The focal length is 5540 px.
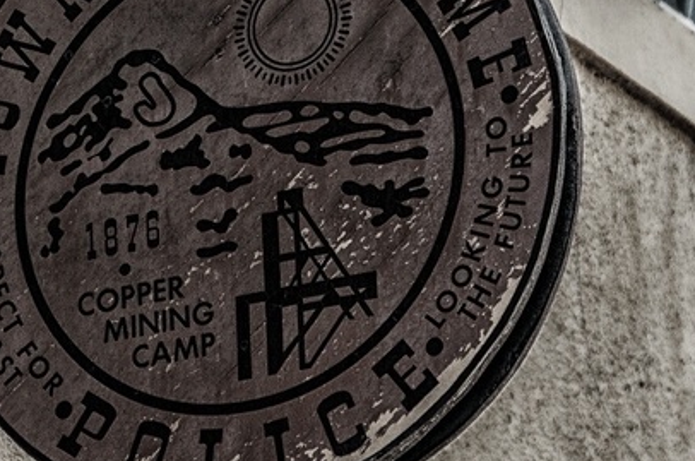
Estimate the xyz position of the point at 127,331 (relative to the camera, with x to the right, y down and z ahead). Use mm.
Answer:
(-262, 120, 6609)

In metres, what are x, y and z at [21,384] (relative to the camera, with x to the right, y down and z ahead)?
(-0.39, 0.19, 6.66)

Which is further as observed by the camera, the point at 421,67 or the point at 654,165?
the point at 654,165

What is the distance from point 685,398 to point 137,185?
5.29m

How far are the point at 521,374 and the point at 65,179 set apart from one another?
14.2 feet

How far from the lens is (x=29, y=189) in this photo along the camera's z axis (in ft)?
22.4

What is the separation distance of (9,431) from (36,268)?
225 mm

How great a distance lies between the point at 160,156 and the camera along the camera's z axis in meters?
6.68

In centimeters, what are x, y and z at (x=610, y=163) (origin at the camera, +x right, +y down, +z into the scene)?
(55, -14, 1158)

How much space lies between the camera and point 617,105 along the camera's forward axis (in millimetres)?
11628

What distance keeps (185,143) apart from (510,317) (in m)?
0.65

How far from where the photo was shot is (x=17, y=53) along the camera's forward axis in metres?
6.92

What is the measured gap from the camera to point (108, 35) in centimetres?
686

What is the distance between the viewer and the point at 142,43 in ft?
22.3

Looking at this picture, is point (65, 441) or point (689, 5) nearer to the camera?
point (65, 441)

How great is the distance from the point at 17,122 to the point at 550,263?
922 millimetres

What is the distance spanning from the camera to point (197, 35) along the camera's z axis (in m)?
6.77

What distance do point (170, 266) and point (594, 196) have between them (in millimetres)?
4933

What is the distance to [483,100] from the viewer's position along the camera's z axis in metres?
6.41

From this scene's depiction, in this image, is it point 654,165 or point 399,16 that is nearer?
point 399,16

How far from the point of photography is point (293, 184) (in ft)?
21.5
